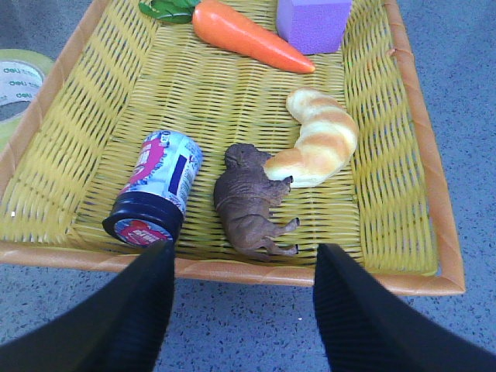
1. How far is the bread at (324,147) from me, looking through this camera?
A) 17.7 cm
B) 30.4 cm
B
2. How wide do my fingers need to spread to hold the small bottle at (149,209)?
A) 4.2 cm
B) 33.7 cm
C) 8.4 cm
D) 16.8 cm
A
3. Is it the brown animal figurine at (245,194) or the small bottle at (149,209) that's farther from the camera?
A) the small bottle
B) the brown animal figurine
B
